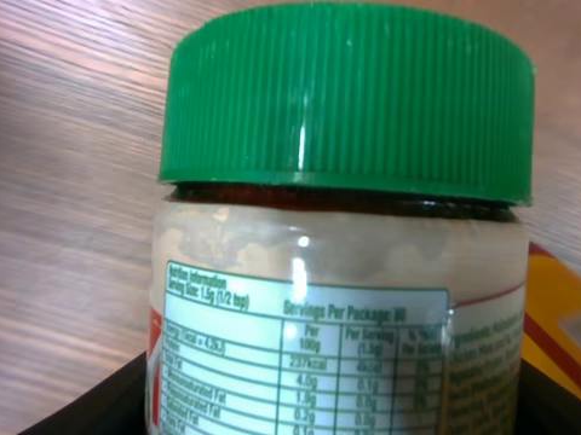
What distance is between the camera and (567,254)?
208 mm

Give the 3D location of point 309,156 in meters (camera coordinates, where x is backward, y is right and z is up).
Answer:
(-0.053, 0.003, 0.008)

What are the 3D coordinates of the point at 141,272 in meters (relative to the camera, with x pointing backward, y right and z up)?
(-0.216, -0.079, -0.029)

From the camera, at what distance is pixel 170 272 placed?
2.54 inches

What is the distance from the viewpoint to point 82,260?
21.5cm

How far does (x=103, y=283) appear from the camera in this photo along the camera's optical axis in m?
0.219

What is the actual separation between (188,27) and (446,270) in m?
0.176

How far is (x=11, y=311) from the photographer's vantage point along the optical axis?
224mm

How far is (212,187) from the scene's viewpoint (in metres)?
0.062

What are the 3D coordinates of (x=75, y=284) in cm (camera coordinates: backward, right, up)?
(-21.9, -11.4, -3.6)

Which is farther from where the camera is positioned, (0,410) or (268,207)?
(0,410)

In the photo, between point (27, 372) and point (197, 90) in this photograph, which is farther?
point (27, 372)

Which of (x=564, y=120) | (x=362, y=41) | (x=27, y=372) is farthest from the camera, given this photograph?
(x=27, y=372)

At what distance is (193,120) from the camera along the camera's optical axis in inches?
2.51

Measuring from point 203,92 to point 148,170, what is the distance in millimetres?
151

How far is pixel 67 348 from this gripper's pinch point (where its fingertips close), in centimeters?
19.3

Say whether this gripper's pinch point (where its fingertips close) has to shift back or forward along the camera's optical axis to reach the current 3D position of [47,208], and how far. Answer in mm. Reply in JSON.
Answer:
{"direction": "forward", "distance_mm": 114}

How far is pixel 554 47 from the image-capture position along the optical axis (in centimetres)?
18.1

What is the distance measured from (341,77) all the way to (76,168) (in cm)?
18.8

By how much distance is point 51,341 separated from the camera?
9.00 inches

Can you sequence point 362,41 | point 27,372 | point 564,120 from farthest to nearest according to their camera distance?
point 27,372, point 564,120, point 362,41

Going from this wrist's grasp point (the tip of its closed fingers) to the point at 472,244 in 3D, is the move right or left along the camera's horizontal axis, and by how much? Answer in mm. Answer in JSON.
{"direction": "right", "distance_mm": 19}

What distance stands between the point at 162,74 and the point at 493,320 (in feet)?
0.593

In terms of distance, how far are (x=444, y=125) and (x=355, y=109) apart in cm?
1.3

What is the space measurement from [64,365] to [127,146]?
0.434 ft

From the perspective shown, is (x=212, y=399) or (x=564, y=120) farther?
(x=564, y=120)

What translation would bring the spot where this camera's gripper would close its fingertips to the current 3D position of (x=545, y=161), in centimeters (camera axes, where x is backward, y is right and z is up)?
(-10.0, 12.7, 6.4)
